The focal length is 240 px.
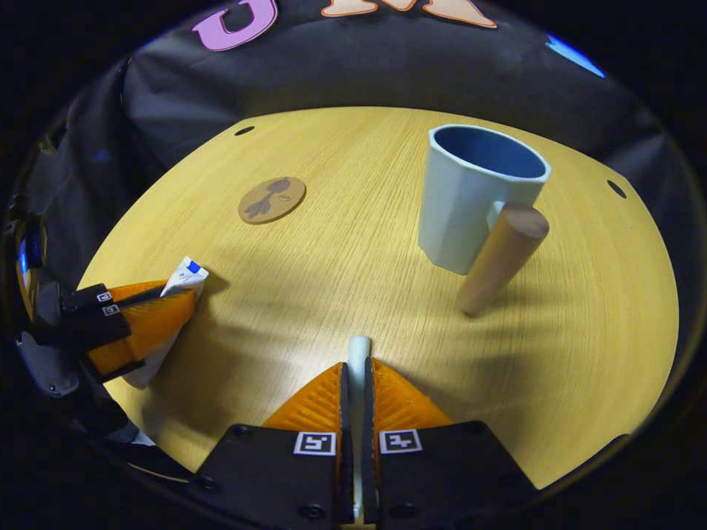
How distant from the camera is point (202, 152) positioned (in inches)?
16.81

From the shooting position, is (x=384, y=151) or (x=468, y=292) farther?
(x=384, y=151)

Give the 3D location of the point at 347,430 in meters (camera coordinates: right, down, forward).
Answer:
(-0.002, 0.072, 0.070)

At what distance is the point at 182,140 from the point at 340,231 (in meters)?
0.72

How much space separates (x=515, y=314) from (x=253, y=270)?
21.9 centimetres

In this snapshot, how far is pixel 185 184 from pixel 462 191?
0.46m

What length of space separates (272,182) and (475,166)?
0.25 metres

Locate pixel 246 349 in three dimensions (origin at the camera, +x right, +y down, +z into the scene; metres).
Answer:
(-0.082, 0.072, 0.156)

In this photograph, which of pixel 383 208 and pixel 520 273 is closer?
pixel 520 273

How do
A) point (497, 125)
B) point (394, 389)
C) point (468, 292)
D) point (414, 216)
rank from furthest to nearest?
point (497, 125)
point (414, 216)
point (468, 292)
point (394, 389)

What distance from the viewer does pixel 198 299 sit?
0.611 ft

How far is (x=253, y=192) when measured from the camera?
0.864 feet

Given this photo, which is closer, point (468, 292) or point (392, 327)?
point (468, 292)

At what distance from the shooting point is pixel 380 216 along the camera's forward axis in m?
0.21

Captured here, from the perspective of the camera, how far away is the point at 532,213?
0.07 metres

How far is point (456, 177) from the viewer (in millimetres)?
103

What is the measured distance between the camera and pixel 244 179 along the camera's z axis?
0.962 feet

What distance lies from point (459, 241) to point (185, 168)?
1.870ft

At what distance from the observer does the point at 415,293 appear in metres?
0.17

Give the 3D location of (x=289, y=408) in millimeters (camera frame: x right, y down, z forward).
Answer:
(-29, 71, 83)

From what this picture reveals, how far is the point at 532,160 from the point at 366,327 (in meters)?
0.17

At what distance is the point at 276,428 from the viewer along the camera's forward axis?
6.7 cm

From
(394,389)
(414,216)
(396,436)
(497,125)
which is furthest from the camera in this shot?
(497,125)
